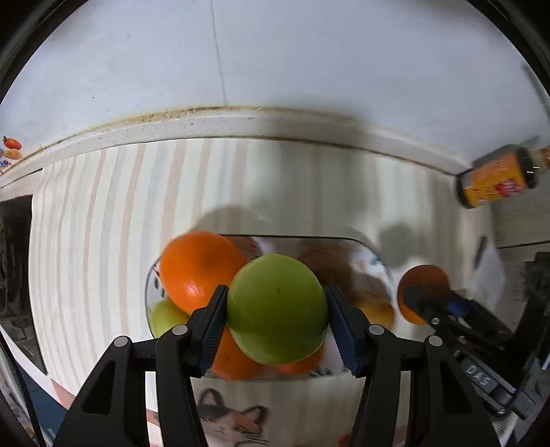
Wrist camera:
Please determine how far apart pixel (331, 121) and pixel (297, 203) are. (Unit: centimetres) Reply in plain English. Measured in 3D, the distance from pixel (331, 121) to pixel (297, 203) is 10.4 centimetres.
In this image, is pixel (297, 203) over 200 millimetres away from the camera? yes
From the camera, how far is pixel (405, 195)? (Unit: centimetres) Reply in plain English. Pixel (405, 195) is at a depth of 25.6 centimetres.
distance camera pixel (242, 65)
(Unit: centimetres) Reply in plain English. From where the picture was taken, pixel (242, 65) is about 14.0 centimetres away.
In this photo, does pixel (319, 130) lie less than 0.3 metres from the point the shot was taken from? yes
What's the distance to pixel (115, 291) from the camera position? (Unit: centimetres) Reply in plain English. The depth of pixel (115, 291) is 20.6 centimetres.
